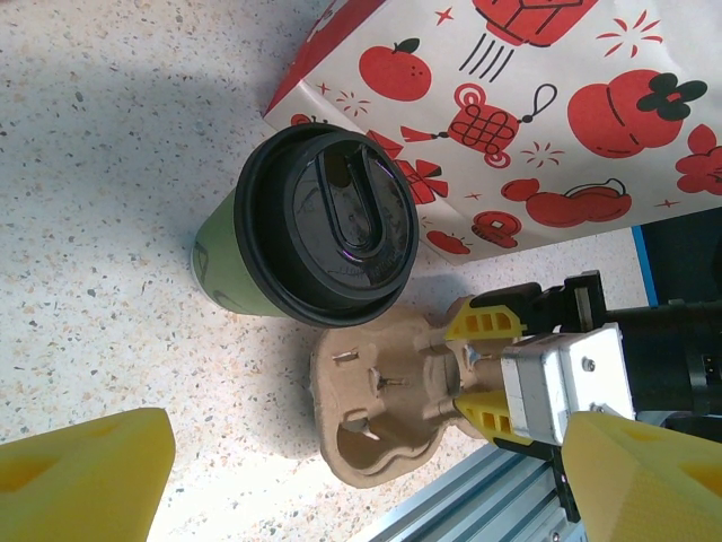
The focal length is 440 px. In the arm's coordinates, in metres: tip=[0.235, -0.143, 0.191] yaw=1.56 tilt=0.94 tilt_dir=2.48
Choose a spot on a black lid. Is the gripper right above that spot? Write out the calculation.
Black lid: pixel (327, 232)
Spot straight below the gripper: (152, 393)
Gap right in the picture ≈ 0.028 m
Gap up in the picture ≈ 0.065 m
Picture right, in the arm's axes = (cos(yaw), sin(yaw)) = (cos(1.56), sin(1.56)) = (0.011, 1.000)
Picture up, in the arm's axes = (-sin(yaw), cos(yaw)) = (-1.000, 0.011)
Move = gap right × picture right + gap up × picture up = 0.028 × (0.011, 1.000) + 0.065 × (-1.000, 0.011) = (-0.065, 0.029) m
Target = tip + move = (0.235, -0.143) + (-0.065, 0.029) = (0.170, -0.114) m
Length of the move = √((-0.065)² + 0.029²) = 0.071 m
Lined up (within 0.02 m)? 0.071 ≥ 0.02, so no
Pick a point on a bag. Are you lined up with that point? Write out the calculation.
Bag: pixel (539, 123)
Spot straight below the gripper: (152, 393)
Gap right in the picture ≈ 0.141 m
Gap up in the picture ≈ 0.142 m
Picture right, in the arm's axes = (cos(yaw), sin(yaw)) = (cos(1.56), sin(1.56)) = (0.011, 1.000)
Picture up, in the arm's axes = (-sin(yaw), cos(yaw)) = (-1.000, 0.011)
Move = gap right × picture right + gap up × picture up = 0.141 × (0.011, 1.000) + 0.142 × (-1.000, 0.011) = (-0.140, 0.143) m
Target = tip + move = (0.235, -0.143) + (-0.140, 0.143) = (0.095, 0.000) m
Length of the move = √((-0.140)² + 0.143²) = 0.200 m
Lined up (within 0.02 m)? 0.200 ≥ 0.02, so no
